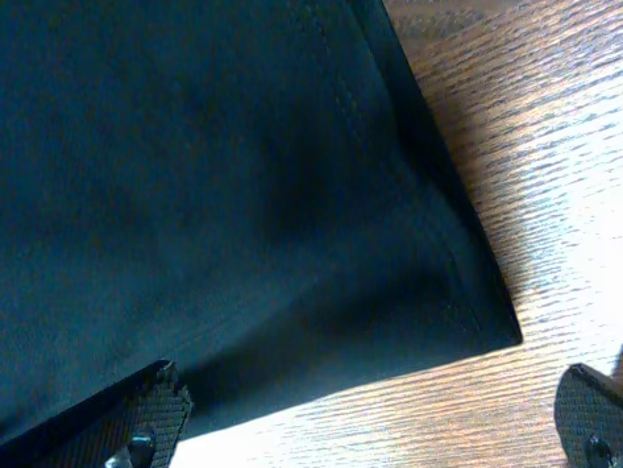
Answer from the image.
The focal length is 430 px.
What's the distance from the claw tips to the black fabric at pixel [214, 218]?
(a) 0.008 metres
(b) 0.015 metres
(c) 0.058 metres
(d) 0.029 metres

(c) 0.058 metres

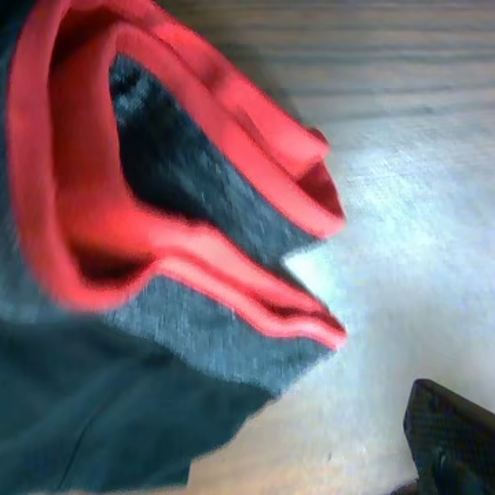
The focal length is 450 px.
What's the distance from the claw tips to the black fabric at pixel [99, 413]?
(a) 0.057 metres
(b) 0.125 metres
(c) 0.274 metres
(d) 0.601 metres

(b) 0.125 metres

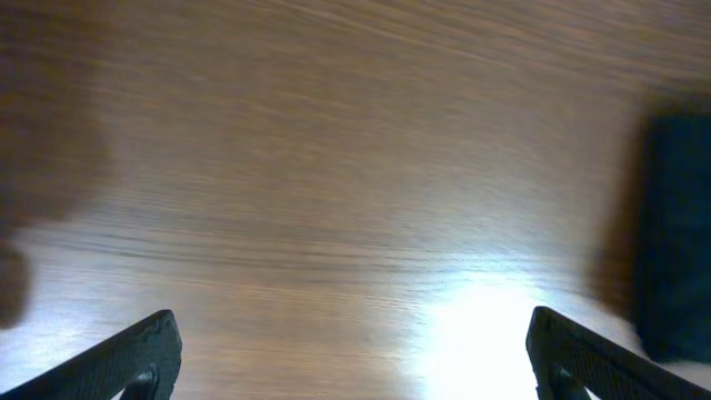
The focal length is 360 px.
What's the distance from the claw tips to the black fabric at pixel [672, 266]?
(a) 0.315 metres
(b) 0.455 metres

(a) 0.315 metres

